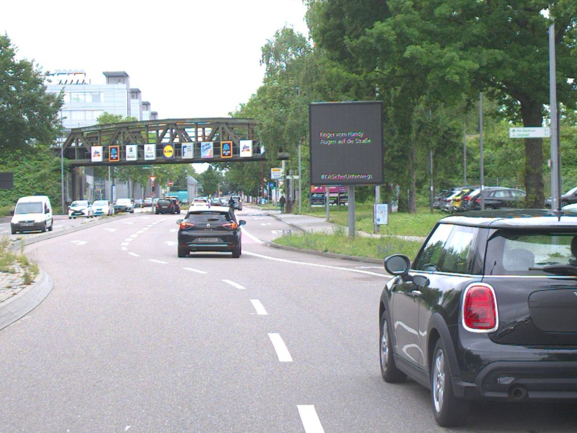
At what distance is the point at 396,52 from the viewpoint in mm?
44291

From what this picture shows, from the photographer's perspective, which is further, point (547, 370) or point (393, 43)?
point (393, 43)

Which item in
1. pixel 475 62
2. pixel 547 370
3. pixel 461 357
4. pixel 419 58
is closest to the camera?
pixel 547 370

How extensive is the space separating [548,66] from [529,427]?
34.2 m

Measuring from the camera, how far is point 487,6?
43367 mm

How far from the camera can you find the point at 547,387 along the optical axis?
30.3 ft

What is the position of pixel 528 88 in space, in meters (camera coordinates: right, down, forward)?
(7.28, -3.86, 47.61)

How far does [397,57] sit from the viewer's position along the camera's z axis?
44278 mm

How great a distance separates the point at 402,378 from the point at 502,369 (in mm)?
3656

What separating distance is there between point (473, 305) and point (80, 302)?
43.2 feet

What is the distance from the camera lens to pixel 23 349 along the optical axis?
15.3 metres

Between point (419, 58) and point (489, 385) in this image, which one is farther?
point (419, 58)

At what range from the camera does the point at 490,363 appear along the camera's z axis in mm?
9489

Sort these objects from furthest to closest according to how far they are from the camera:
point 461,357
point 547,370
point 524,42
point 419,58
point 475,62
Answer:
point 419,58
point 524,42
point 475,62
point 461,357
point 547,370

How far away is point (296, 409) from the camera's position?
11.1 metres

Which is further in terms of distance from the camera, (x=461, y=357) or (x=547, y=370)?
(x=461, y=357)

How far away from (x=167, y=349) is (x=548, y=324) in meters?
6.72

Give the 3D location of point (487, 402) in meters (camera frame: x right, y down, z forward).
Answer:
(1.18, 1.09, 9.31)

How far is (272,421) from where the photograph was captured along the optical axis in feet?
34.4

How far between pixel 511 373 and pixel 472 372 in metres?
0.58

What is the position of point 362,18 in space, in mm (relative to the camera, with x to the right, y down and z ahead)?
(2181, -5810, 46438)

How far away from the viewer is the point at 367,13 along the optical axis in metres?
45.3

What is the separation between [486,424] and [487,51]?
34.6 metres
